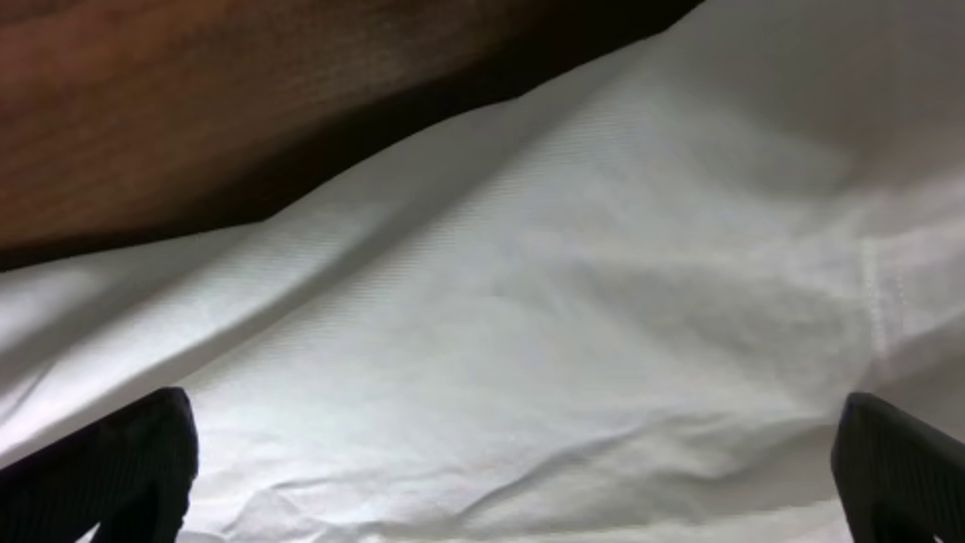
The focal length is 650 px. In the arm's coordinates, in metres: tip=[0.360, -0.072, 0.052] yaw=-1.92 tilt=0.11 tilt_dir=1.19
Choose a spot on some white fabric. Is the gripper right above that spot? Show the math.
White fabric: pixel (521, 355)
Going straight down, the gripper lands at: (539, 278)
Offset right in the image ≈ -0.004 m
Offset up in the image ≈ -0.023 m
Image right, in the arm's axes = (cos(yaw), sin(yaw)) = (cos(-1.92), sin(-1.92)) = (-0.342, -0.940)
Image up, in the arm's axes = (-sin(yaw), cos(yaw)) = (0.940, -0.342)
Move = offset right × image right + offset up × image up = -0.004 × (-0.342, -0.940) + (-0.023) × (0.940, -0.342) = (-0.020, 0.012) m
New position = tip + move = (0.360, -0.072) + (-0.020, 0.012) = (0.340, -0.060) m
Distance to move = √((-0.020)² + 0.012²) = 0.023 m
Lined up (within 0.02 m)? 0.023 ≥ 0.02, so no
